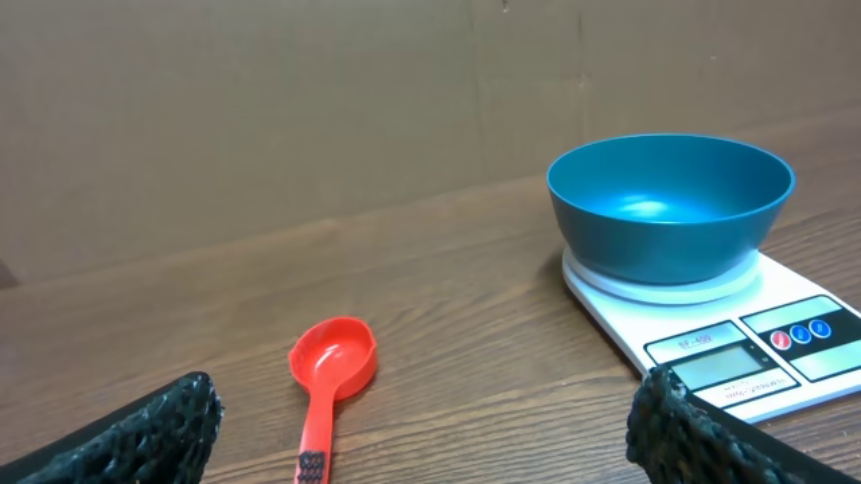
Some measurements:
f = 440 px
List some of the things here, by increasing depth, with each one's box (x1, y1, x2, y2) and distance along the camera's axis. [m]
1. white digital kitchen scale: [562, 249, 861, 424]; 0.281 m
2. red spoon: [289, 317, 377, 484]; 0.339 m
3. blue bowl: [548, 133, 795, 284]; 0.400 m

